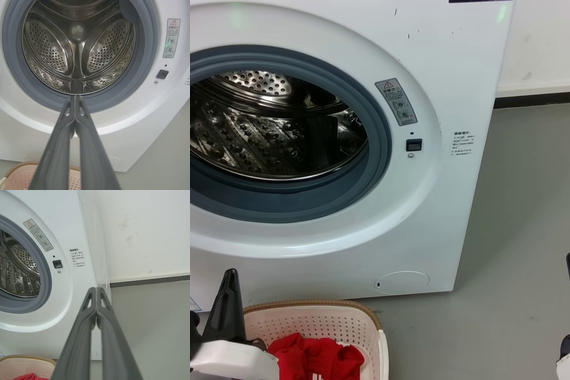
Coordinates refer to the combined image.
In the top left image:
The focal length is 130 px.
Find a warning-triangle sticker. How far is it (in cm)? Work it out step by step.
Pixel: (171, 38)
Endpoints: (169, 57), (174, 18)
Size in the image = √((174 - 169)² + (57 - 18)²) = 39 px
Real size ≈ 8.1 cm
Depth = focal length · real size / size in the image = 130 · 8.1 / 39 = 27.0 cm
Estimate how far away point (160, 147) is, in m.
0.739
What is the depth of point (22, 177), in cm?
41.8
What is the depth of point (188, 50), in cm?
27.3
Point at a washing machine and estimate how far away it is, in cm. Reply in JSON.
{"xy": [173, 105], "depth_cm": 34.6}
